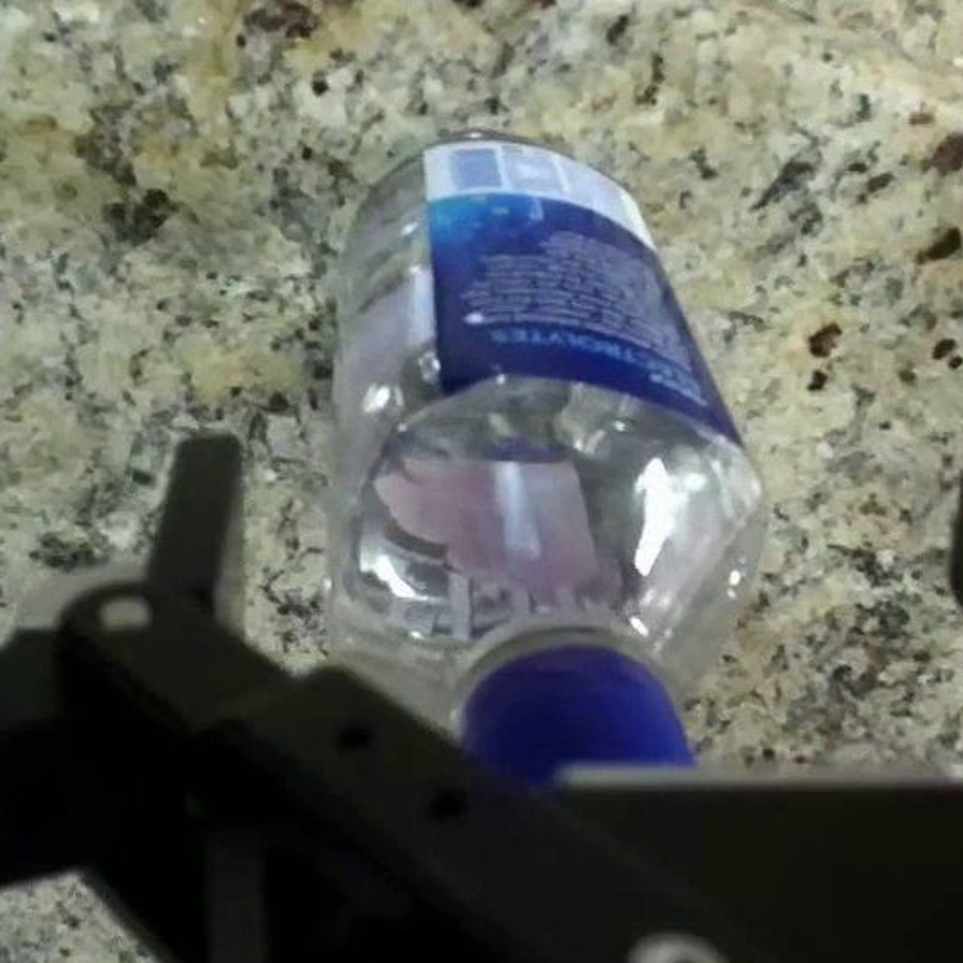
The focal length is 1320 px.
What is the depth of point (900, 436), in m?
0.343
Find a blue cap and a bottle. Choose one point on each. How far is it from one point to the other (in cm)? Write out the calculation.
Blue cap: at (566, 708), depth ≈ 16.5 cm
Bottle: at (542, 474), depth ≈ 19.0 cm
Gap in the image plane ≈ 2.7 cm
Depth gap = 19.0 - 16.5 = 2.5 cm
Total distance = sqrt(gap in the image plane^2 + depth gap^2) = sqrt(2.7^2 + 2.5^2) = 3.7 cm
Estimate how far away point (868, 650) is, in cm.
37.7
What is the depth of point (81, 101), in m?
0.301
